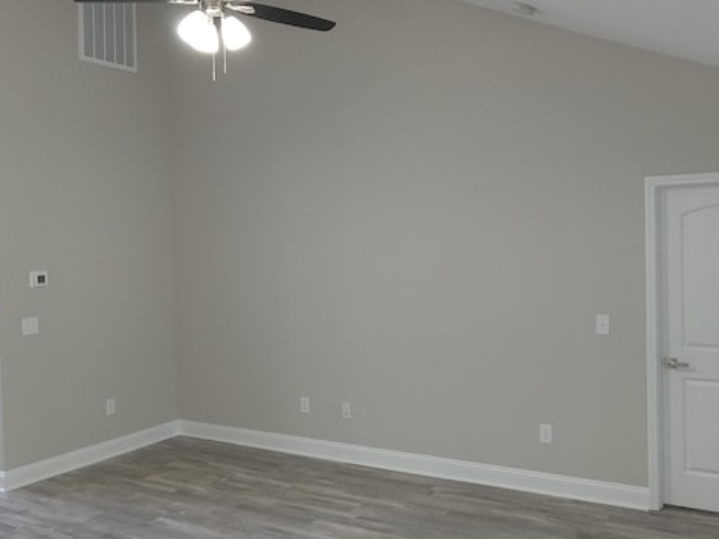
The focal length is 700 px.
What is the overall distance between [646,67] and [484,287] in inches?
66.7

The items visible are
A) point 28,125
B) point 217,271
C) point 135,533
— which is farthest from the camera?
point 217,271

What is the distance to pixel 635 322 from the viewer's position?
166 inches

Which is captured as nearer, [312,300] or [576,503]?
[576,503]

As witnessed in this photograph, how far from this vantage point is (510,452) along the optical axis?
15.3ft

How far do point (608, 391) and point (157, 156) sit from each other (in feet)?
13.3

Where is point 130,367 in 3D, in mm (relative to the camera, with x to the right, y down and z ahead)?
(-1858, 793, 5788)

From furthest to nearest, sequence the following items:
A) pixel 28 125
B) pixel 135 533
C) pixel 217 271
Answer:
pixel 217 271
pixel 28 125
pixel 135 533

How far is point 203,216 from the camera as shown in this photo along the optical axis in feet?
19.5

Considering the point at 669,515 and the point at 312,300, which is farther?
the point at 312,300

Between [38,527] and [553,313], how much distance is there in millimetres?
3380

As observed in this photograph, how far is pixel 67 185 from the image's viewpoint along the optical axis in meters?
5.27

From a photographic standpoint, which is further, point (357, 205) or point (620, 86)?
point (357, 205)

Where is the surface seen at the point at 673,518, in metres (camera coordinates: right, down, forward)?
(1.86, 1.47, 4.09)

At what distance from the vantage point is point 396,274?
5014 mm

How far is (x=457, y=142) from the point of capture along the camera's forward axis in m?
4.73

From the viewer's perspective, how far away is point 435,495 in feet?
15.0

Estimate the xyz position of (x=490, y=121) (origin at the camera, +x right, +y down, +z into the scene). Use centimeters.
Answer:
(87, -98, 460)

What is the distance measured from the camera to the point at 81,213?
538 centimetres

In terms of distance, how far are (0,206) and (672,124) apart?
434 centimetres

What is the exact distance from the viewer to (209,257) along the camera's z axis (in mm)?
5922

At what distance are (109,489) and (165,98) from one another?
3.18 meters

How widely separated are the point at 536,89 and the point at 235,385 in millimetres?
3334
